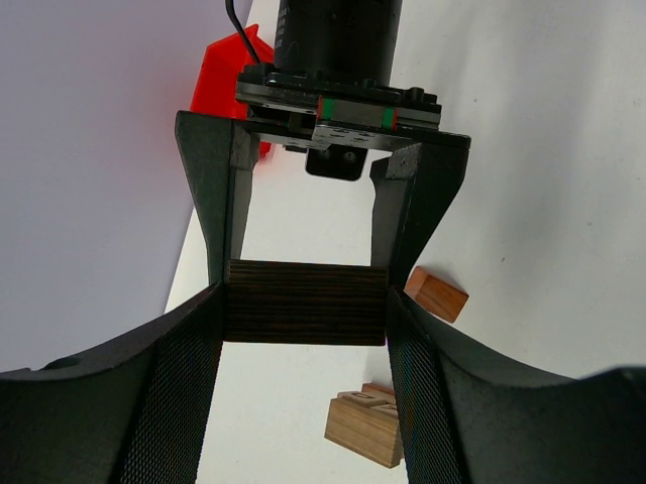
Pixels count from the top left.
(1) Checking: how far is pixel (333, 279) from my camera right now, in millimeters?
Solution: 148 mm
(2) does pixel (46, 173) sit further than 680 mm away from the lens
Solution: nope
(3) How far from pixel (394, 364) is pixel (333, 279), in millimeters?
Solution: 38 mm
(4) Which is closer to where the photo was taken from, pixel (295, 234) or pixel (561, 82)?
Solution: pixel (561, 82)
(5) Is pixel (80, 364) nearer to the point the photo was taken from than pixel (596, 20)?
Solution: yep
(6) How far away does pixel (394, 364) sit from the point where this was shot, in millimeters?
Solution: 127 mm
